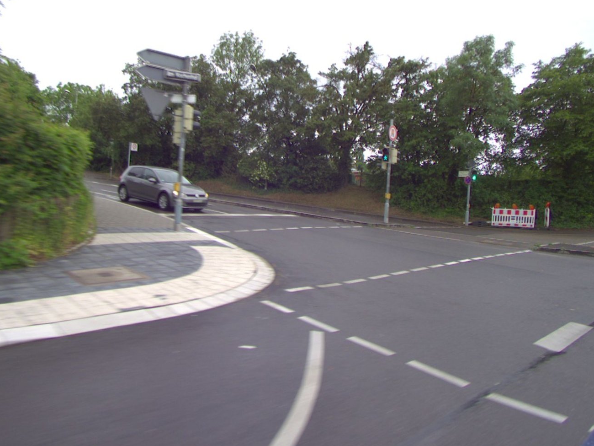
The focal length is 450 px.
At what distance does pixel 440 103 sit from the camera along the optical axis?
92.4ft

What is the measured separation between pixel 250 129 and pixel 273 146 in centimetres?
340

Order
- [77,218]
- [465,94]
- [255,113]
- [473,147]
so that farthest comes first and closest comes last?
[255,113] → [465,94] → [473,147] → [77,218]

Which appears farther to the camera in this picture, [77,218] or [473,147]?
[473,147]

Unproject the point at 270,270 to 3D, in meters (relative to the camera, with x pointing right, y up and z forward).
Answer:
(-0.46, -0.76, 7.66)

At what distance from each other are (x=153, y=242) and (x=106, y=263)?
2.01m

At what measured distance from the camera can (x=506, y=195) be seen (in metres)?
27.7

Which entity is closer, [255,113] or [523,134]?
[523,134]

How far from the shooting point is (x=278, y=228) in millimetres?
13327

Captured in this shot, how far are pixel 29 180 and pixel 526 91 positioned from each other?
2845cm

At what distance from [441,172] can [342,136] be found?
7.63 meters

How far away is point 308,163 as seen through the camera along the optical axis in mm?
32554

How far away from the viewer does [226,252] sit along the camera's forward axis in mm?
8684

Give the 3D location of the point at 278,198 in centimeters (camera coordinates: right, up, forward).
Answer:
(-137, 165, 3171)

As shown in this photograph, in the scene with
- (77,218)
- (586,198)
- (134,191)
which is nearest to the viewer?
(77,218)

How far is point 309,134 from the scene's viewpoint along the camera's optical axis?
101ft

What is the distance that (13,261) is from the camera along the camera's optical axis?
6.39 metres

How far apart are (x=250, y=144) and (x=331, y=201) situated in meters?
8.36

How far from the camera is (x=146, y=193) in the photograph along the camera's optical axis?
1625 cm

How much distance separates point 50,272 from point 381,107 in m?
24.9

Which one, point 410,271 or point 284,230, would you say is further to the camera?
point 284,230

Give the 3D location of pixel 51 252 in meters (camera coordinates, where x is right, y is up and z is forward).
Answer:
(-4.07, -0.48, 7.15)

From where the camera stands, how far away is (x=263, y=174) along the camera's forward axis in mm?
32959
